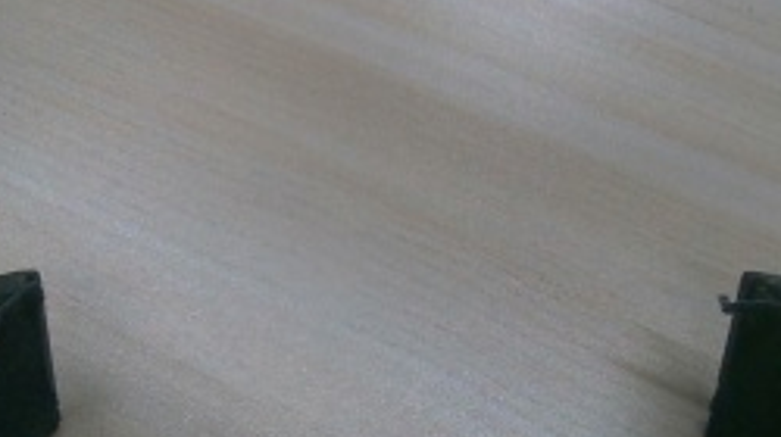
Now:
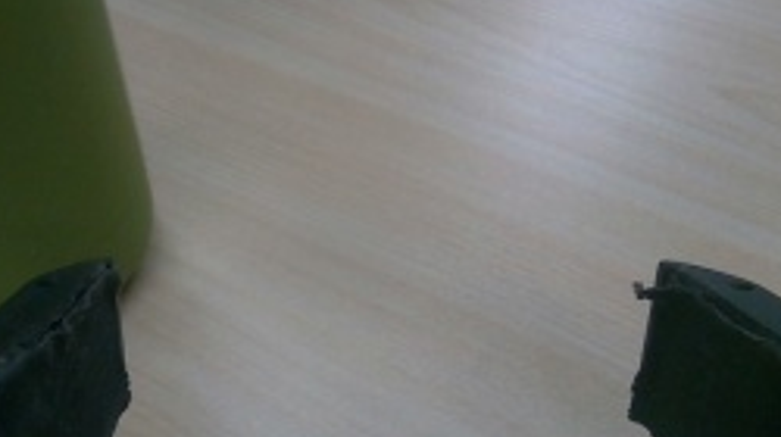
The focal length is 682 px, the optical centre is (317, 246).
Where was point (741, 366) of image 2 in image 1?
on the gripper
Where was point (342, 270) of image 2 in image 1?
[143, 302]
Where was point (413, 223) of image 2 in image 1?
[263, 211]
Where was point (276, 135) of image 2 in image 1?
[62, 68]
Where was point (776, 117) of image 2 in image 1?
out of view
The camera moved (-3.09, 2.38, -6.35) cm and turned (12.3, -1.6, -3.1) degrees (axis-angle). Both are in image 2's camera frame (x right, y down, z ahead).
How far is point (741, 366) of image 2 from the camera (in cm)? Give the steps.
Match in image 1: it moves with the camera, so can't triangulate
Depth ≈ 7.6 cm
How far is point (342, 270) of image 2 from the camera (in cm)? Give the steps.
Match in image 1: (143, 302)
Lens distortion: small
Without the rotation = (143, 302) rotated by (-12.3, 1.6, 3.1) degrees = (150, 444)
Parallax in x = 150 - 342 = -192 px
Pixels from centre = 150 - 317 = -167 px
Depth = (focal length × move right - pixels from centre × move ahead) / parallax = (682 × (-3.09) - (-167) × (-6.35)) / (-192) = (-2107.38 - 1060.45) / (-192) = -3167.83 / (-192) = 16.5 cm
